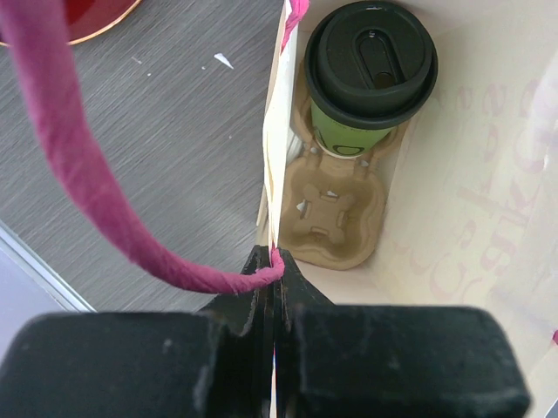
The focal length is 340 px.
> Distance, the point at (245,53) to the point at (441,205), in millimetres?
Roughly 243 mm.
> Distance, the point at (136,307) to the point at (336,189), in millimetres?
Roughly 292 mm.
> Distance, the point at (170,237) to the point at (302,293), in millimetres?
Roughly 333 mm.
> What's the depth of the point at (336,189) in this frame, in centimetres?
I'd estimate 30.5 cm.
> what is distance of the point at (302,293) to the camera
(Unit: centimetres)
9.1 cm or so.
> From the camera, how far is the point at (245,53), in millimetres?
Approximately 340 mm.
